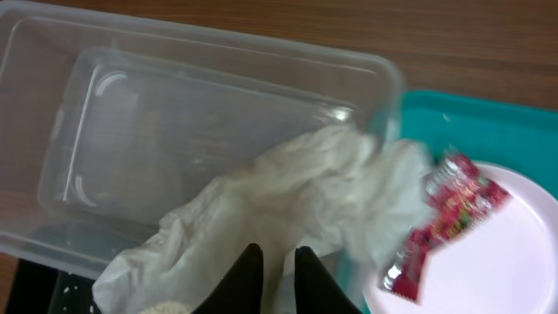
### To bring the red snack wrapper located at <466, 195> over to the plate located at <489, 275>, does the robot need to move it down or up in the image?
Down.

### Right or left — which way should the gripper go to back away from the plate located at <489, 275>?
Left.

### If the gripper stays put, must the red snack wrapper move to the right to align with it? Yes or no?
No.

